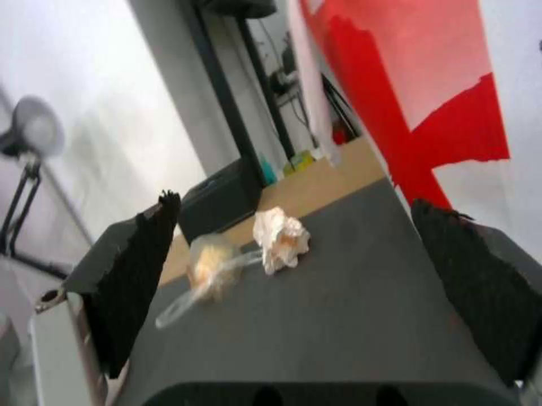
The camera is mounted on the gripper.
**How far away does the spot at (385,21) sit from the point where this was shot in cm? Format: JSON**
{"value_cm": 15.5}

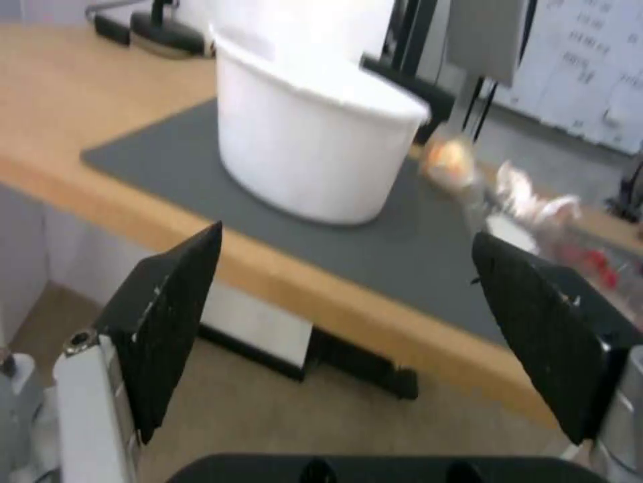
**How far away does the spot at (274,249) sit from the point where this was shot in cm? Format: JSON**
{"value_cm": 25.8}

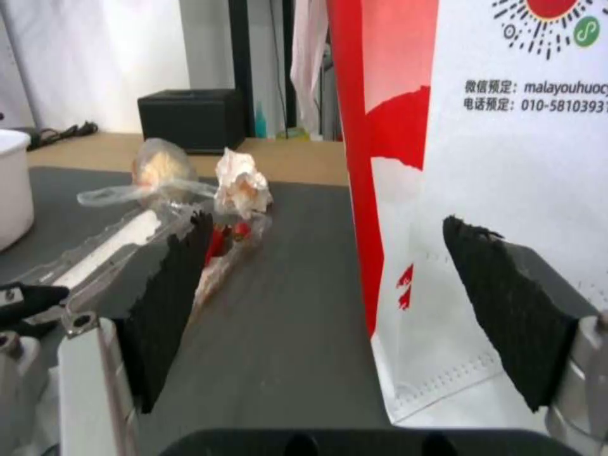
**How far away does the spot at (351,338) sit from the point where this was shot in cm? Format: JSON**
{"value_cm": 27.8}

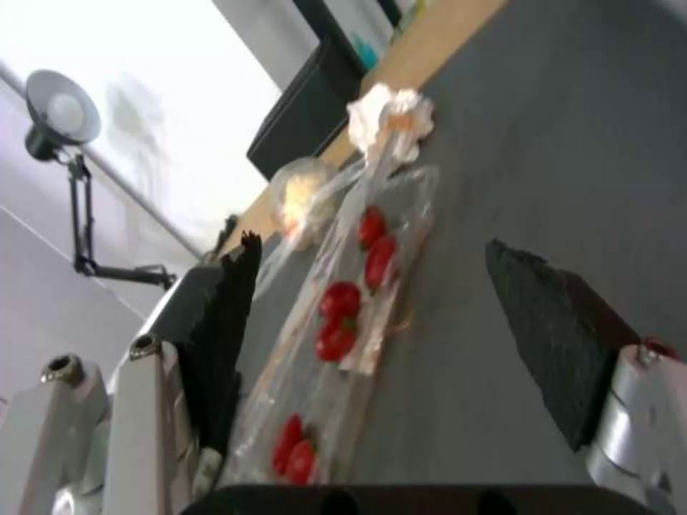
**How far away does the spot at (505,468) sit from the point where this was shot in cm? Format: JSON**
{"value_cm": 15.8}

